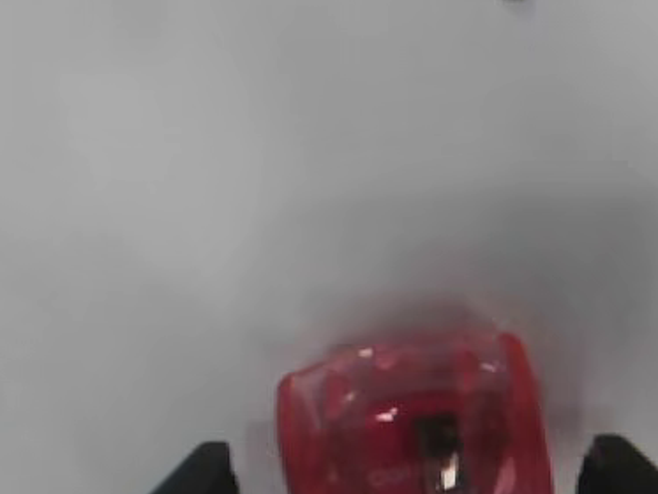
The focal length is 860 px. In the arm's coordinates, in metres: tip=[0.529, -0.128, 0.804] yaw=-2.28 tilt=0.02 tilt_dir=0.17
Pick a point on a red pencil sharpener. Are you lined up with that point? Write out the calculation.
Red pencil sharpener: at (415, 475)
Spot straight below the gripper: (403, 465)
Error right in the picture: about 0.002 m
Error up in the picture: about 0.001 m
Picture right, in the arm's axes = (cos(yaw), sin(yaw)) = (cos(-2.28), sin(-2.28)) = (-0.651, -0.759)
Picture up, in the arm's axes = (-sin(yaw), cos(yaw)) = (0.759, -0.651)
Move = error right * picture right + error up * picture up = 0.002 * (-0.651, -0.759) + 0.001 * (0.759, -0.651) = (-0.001, -0.002) m
New position = tip + move = (0.529, -0.128) + (-0.001, -0.002) = (0.528, -0.130) m
Length of the move = sqrt((-0.001)^2 + (-0.002)^2) = 0.002 m
Lined up (within 0.02 m)? 0.002 < 0.02, so yes
